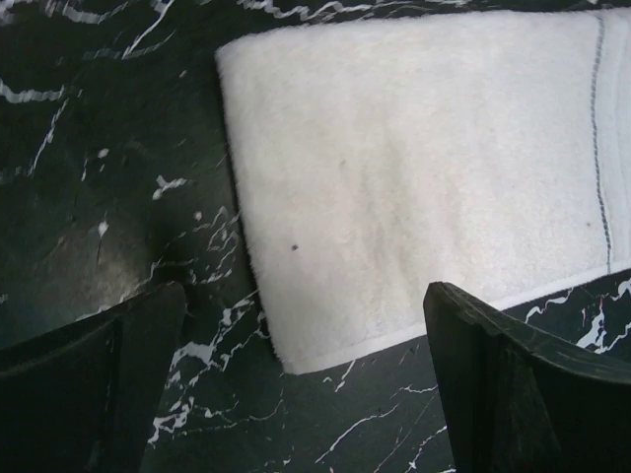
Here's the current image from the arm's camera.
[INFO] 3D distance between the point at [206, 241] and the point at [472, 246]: 137 millimeters
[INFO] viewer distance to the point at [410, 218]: 216 millimeters
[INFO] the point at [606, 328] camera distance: 266 millimeters
